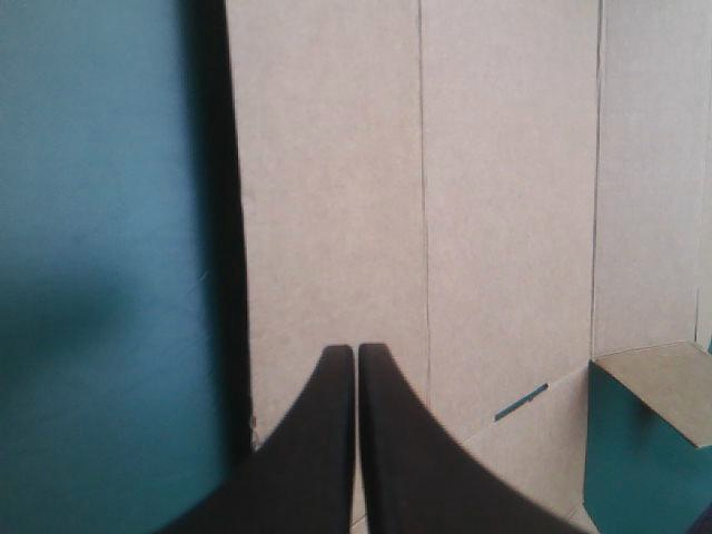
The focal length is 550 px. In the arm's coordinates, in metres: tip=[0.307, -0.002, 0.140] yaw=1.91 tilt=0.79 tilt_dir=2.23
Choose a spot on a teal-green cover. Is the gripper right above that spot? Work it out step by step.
Teal-green cover: at (649, 478)
Going straight down, the gripper lands at: (216, 331)
Gap right in the picture ≈ 0.367 m
Gap up in the picture ≈ -0.206 m
Picture right, in the arm's axes = (cos(yaw), sin(yaw)) = (cos(1.91), sin(1.91)) = (-0.333, 0.943)
Picture up, in the arm's axes = (-sin(yaw), cos(yaw)) = (-0.943, -0.333)
Move = gap right · picture right + gap up · picture up = 0.367 · (-0.333, 0.943) + (-0.206) · (-0.943, -0.333) = (0.072, 0.415) m
Target = tip + move = (0.307, -0.002) + (0.072, 0.415) = (0.379, 0.413) m
Length of the move = √(0.072² + 0.415²) = 0.421 m
Lined up (within 0.02 m)? 0.421 ≥ 0.02, so no
